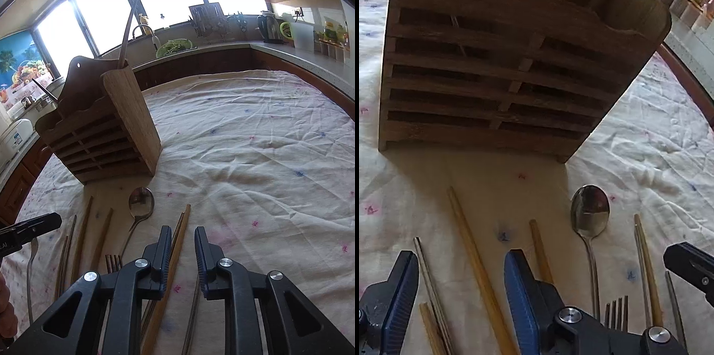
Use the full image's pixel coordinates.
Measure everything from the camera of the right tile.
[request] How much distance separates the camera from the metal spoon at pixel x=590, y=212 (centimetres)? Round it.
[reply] About 20 centimetres.
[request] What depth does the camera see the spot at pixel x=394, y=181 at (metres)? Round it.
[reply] Roughly 0.16 metres.
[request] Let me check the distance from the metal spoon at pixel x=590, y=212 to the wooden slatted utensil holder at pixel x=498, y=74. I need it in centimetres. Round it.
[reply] approx 11 centimetres
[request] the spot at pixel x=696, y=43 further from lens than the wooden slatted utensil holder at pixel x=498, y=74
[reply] yes
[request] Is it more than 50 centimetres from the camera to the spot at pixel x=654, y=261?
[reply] no
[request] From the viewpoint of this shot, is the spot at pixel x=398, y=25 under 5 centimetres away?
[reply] no
